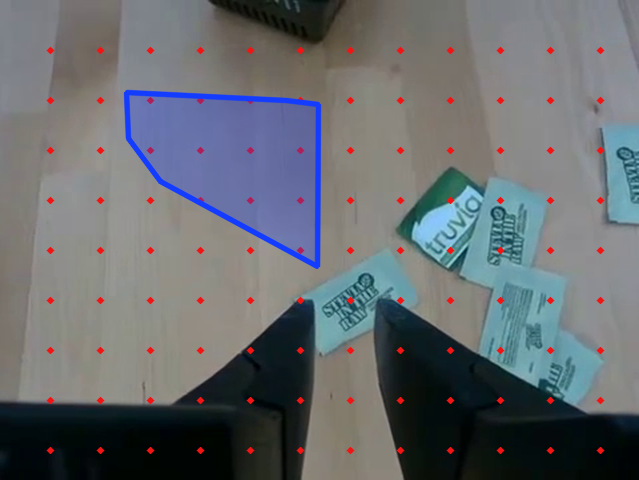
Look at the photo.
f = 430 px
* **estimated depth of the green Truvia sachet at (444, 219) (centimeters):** 25.0
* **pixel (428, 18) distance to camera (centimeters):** 28.7
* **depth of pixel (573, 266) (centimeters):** 24.2
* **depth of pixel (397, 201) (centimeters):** 25.5
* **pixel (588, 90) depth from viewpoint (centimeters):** 26.9
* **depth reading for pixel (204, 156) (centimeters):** 26.6
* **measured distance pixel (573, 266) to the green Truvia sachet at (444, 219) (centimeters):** 7.2
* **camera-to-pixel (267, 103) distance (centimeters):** 27.5
